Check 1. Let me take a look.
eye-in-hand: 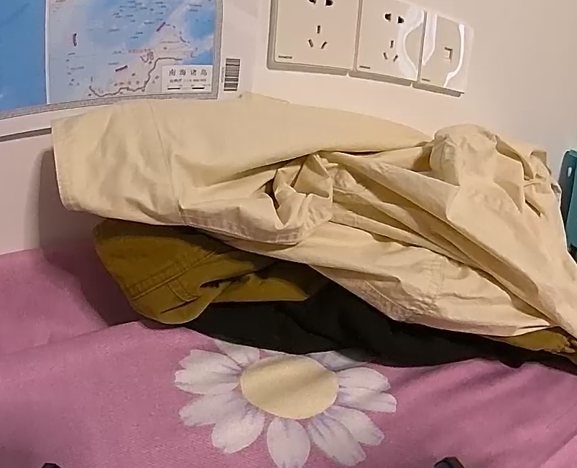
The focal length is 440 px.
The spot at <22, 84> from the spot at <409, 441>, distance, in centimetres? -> ~38.6 cm
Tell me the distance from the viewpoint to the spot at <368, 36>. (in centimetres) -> Roughly 42.5 cm.
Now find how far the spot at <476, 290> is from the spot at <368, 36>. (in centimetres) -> Close to 28.1 cm.
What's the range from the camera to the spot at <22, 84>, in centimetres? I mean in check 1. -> Roughly 29.1 cm.
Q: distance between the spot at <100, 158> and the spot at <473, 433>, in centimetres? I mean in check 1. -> Roughly 31.5 cm in a straight line.
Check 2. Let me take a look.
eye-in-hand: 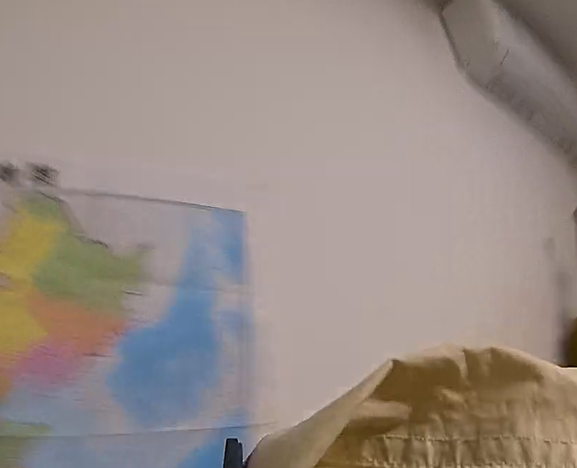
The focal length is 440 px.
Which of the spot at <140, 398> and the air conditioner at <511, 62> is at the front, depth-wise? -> the spot at <140, 398>
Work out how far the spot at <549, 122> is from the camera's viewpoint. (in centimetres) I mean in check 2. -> It's roughly 163.4 cm from the lens.
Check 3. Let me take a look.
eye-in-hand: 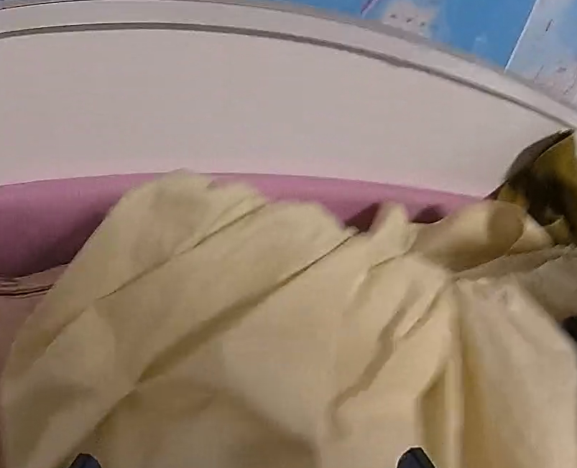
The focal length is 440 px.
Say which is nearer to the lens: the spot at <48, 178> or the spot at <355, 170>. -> The spot at <48, 178> is the nearer one.
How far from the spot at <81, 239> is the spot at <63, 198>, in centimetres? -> About 2.8 cm apart.
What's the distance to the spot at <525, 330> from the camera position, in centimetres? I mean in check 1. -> Looks like 30.1 cm.
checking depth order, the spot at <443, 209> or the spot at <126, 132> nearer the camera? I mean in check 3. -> The spot at <126, 132> is in front.
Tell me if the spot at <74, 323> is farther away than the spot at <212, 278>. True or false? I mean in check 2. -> False.
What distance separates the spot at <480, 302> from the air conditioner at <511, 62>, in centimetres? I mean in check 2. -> I'd say 100.9 cm.
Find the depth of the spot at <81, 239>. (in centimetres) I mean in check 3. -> Maybe 24.9 cm.
